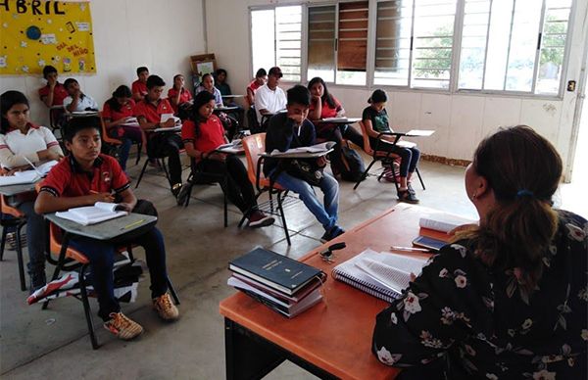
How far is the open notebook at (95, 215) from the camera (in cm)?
207.0
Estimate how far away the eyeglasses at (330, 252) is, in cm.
160.0
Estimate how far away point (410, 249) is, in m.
1.649
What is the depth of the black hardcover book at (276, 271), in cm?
129.7
